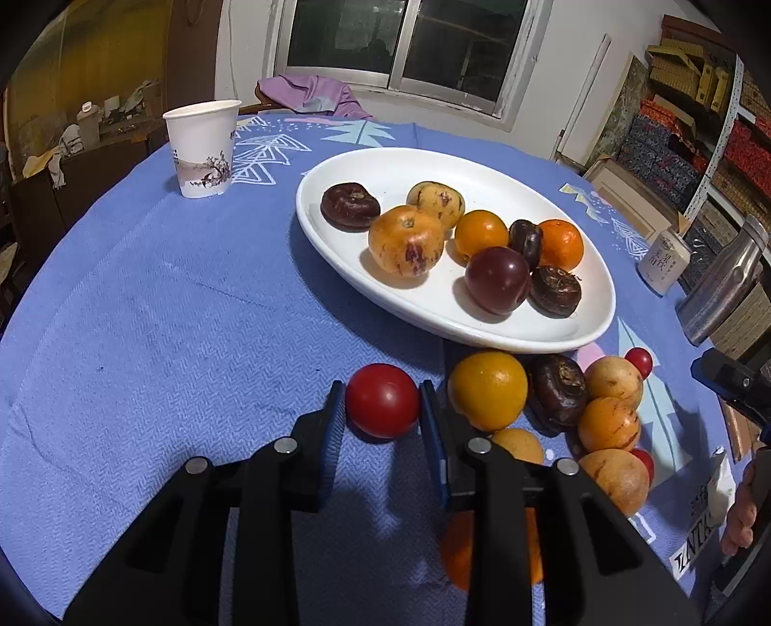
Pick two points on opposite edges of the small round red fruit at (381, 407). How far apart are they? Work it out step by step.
Actual span ≈ 3.0 cm
Edge pixels: (377, 438), (388, 364)
Span in the image = √((388 - 377)² + (438 - 364)²) = 75 px
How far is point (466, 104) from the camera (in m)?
1.13
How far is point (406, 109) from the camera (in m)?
1.08
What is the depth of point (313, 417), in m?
0.10
